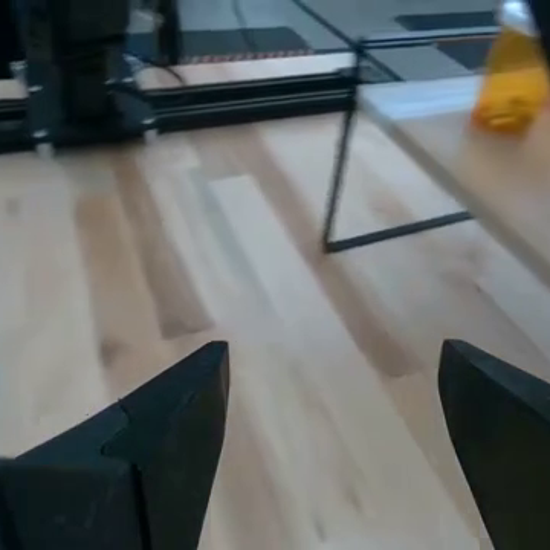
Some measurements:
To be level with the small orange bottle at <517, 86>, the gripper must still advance 21.2 centimeters.
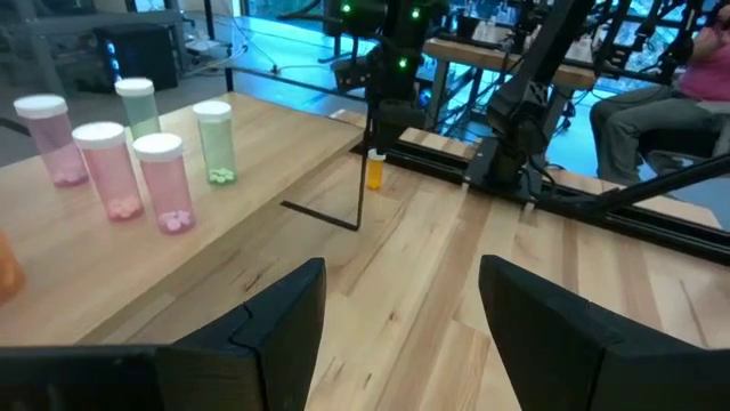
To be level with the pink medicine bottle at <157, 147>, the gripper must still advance 11.8 centimeters.
